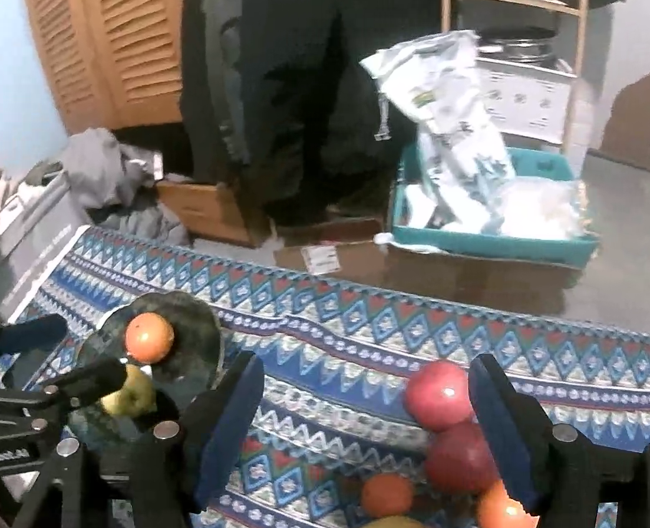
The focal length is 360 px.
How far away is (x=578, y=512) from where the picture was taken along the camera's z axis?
0.044 m

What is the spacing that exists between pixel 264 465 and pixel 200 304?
20.6 cm

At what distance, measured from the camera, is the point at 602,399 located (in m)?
0.297

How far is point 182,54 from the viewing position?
62.6cm

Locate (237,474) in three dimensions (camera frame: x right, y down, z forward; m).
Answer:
(-0.089, 0.200, 0.301)

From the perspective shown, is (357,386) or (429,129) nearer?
(357,386)

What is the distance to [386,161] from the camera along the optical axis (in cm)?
67.3

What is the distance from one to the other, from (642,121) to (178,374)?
1858mm

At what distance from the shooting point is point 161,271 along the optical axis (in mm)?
540

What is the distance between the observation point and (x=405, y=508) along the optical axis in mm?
253

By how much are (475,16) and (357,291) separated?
823 mm

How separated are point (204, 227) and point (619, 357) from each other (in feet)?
3.540

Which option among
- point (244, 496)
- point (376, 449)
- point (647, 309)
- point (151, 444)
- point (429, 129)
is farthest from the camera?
point (647, 309)

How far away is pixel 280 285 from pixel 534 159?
58.1 cm

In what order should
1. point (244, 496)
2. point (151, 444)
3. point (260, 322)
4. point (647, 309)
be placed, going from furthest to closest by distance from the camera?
1. point (647, 309)
2. point (260, 322)
3. point (244, 496)
4. point (151, 444)

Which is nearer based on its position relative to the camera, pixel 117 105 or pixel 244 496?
pixel 244 496

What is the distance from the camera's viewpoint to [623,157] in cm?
121.2

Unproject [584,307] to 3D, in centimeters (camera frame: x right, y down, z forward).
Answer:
(68.2, 11.7, 77.9)

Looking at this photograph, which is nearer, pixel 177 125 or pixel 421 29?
pixel 421 29

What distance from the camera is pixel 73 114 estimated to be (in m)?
0.960

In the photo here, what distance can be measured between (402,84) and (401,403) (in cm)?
44.8

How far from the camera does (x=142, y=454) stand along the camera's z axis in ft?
0.227

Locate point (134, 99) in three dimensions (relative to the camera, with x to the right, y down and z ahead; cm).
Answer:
(-53.6, -44.7, 82.9)
